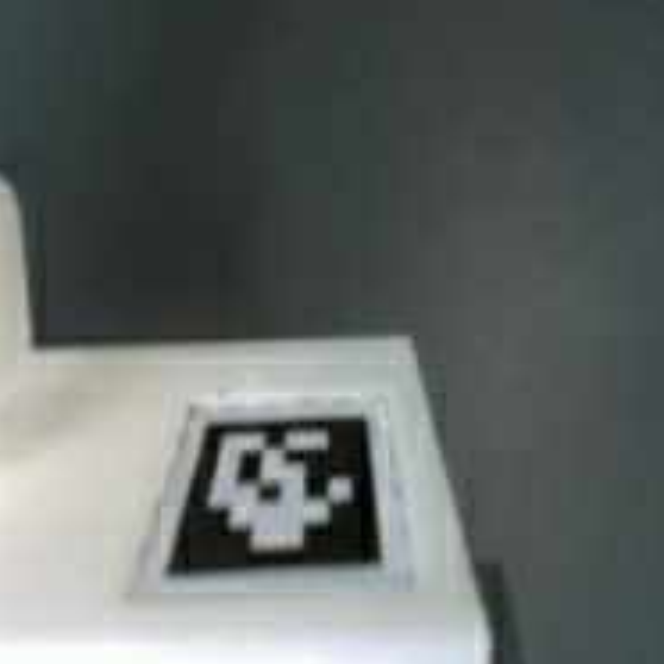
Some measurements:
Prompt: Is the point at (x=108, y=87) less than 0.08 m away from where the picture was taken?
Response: No.

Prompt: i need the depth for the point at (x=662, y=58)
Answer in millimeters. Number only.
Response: 150

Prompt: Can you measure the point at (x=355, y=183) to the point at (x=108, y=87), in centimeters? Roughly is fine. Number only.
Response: 6

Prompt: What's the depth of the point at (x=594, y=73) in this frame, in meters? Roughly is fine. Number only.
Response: 0.15

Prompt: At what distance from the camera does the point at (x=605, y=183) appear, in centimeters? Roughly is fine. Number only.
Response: 16

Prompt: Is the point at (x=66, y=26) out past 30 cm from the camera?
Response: No.

